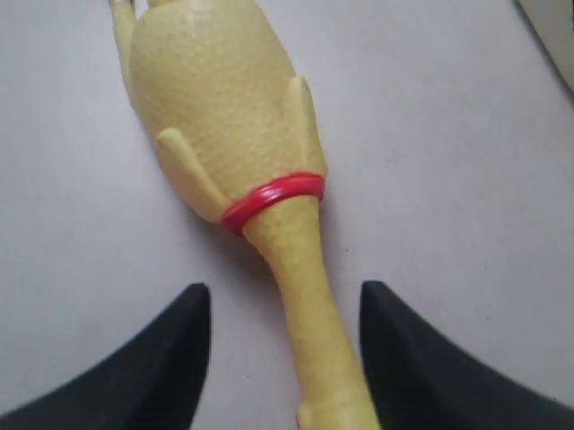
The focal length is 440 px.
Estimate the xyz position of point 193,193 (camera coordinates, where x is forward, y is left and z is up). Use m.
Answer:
(0.205, 0.043, 0.001)

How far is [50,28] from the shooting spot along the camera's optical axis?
28.7 centimetres

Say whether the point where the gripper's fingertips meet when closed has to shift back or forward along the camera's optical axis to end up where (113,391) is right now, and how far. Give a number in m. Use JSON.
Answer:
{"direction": "back", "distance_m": 0.050}

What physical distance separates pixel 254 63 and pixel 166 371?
14.3 cm

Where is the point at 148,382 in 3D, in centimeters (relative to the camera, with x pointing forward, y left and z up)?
(7.2, 2.2, -3.0)

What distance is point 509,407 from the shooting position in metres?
0.063

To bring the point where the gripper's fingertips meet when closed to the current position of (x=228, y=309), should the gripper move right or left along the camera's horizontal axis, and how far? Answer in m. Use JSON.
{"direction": "left", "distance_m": 0.029}

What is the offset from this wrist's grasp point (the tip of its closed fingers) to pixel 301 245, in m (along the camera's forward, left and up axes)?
(0.070, -0.007, 0.011)

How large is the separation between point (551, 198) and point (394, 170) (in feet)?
0.294

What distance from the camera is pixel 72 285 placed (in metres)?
0.229

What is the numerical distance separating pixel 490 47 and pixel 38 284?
0.303 meters

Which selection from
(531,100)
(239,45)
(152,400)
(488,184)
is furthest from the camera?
(531,100)

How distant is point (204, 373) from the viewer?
110 millimetres

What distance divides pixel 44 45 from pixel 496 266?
30.0cm

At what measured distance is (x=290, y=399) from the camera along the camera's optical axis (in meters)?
0.212

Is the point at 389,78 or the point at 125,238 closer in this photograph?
the point at 125,238

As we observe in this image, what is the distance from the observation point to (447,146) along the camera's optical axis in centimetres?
26.4

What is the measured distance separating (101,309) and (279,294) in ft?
0.295

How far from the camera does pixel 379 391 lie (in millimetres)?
104

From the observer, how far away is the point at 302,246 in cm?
19.0

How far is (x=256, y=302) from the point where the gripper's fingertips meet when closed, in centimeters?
11.1

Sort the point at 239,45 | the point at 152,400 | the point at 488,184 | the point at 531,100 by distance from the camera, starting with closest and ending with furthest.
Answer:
the point at 152,400 < the point at 239,45 < the point at 488,184 < the point at 531,100

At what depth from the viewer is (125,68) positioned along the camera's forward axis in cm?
26.2

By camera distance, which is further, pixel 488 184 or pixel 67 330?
pixel 488 184

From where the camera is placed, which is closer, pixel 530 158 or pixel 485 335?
pixel 485 335

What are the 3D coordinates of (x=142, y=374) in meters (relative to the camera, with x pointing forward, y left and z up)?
(0.075, 0.024, -0.030)

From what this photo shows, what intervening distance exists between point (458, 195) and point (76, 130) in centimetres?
22.4
